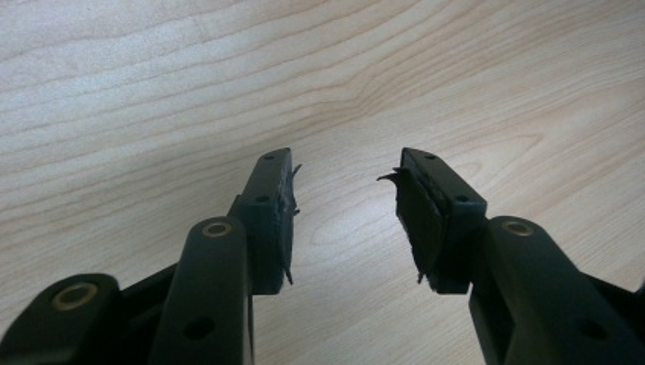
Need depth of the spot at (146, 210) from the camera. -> 0.134 metres
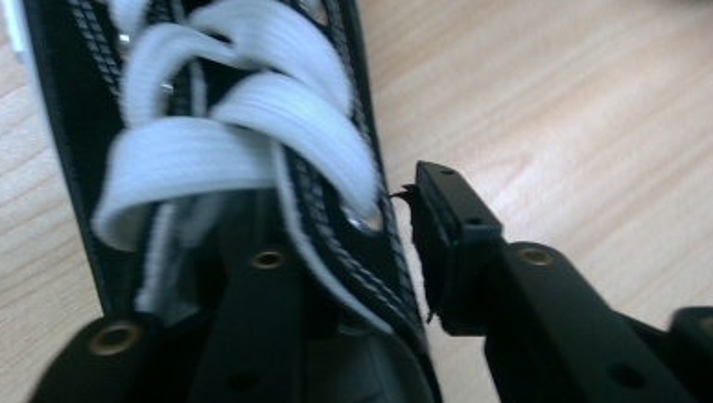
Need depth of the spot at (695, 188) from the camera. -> 0.160 metres
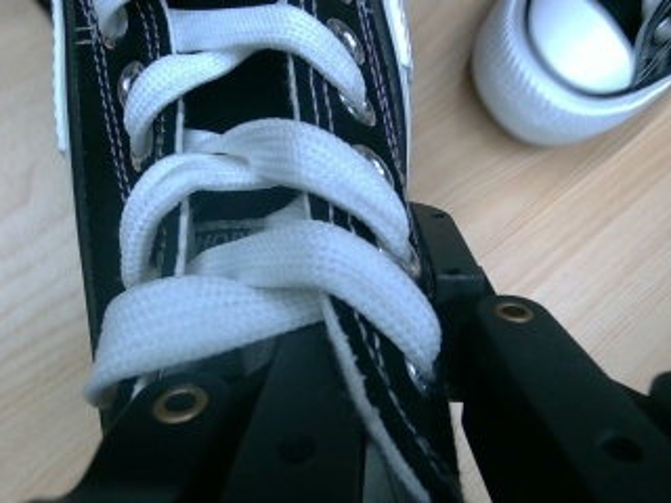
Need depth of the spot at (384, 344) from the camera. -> 0.073 metres
